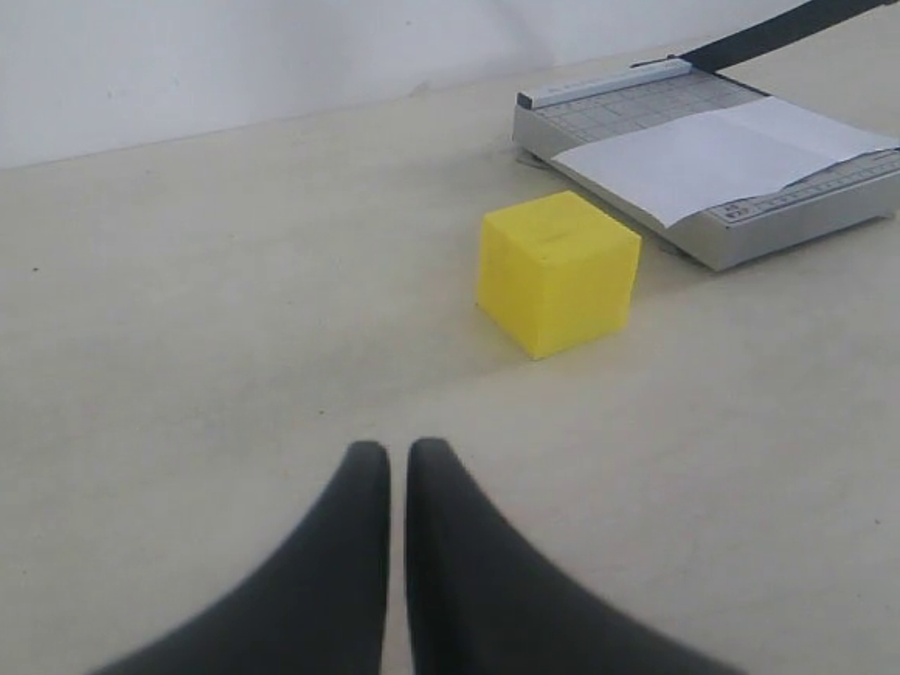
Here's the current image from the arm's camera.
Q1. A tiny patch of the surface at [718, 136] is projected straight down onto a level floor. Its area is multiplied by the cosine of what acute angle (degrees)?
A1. 1 degree.

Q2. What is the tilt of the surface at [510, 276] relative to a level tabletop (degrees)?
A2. 89 degrees.

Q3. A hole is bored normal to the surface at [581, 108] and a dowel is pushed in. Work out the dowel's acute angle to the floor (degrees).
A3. 87 degrees.

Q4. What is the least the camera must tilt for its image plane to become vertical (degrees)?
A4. 39 degrees.

